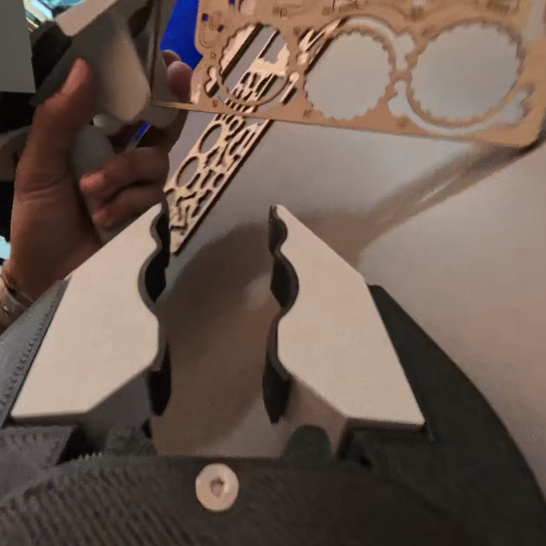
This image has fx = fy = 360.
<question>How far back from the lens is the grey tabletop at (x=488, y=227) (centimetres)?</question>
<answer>14.0 centimetres</answer>
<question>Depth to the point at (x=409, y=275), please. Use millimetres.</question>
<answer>150 millimetres</answer>
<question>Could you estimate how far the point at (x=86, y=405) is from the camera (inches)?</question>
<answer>2.4 inches</answer>
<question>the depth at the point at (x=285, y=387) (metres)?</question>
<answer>0.076 metres</answer>
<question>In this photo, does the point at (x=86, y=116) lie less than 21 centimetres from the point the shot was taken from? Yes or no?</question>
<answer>yes</answer>
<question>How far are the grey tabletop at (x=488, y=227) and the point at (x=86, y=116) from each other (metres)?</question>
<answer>0.180 metres</answer>
